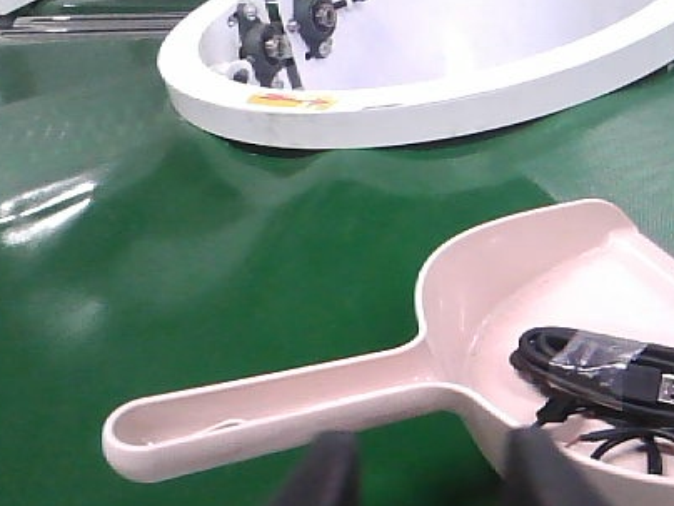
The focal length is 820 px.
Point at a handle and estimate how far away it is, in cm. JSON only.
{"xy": [160, 438], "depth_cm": 28.3}
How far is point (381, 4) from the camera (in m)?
1.101
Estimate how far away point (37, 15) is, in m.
1.217
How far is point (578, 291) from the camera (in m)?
0.444
